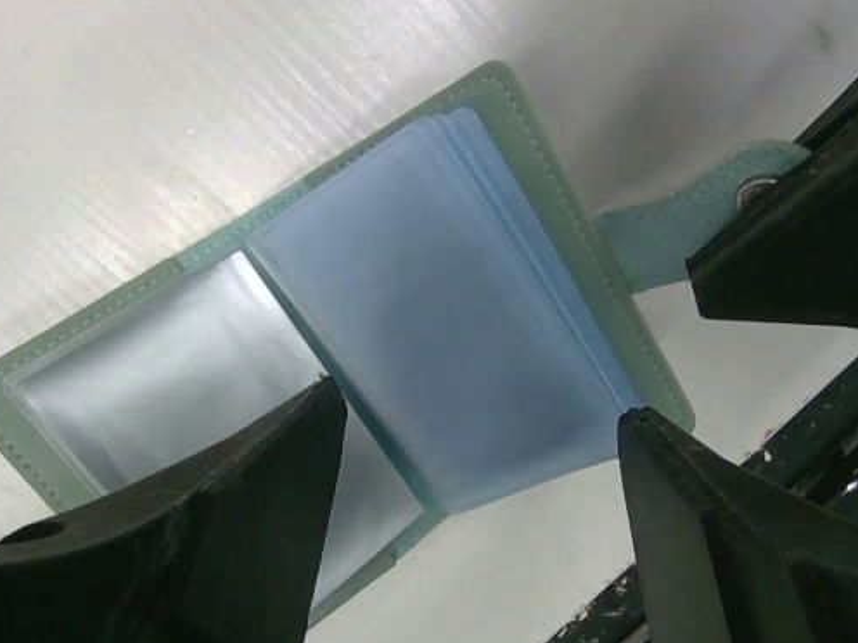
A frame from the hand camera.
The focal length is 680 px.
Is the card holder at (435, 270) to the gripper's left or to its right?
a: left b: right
a: left
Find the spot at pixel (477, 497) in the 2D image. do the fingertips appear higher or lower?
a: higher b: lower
a: higher
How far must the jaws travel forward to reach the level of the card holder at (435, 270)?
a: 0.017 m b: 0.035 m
b: 0.035 m
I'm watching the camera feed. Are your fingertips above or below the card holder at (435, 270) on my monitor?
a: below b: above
a: below
